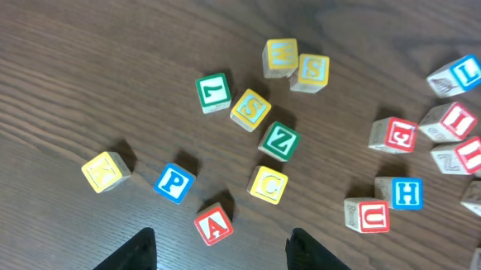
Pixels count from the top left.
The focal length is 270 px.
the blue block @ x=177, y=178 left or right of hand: Left
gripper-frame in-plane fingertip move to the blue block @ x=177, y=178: Left by 4.1cm; down by 6.8cm
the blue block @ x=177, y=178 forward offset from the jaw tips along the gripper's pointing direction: 15.0cm
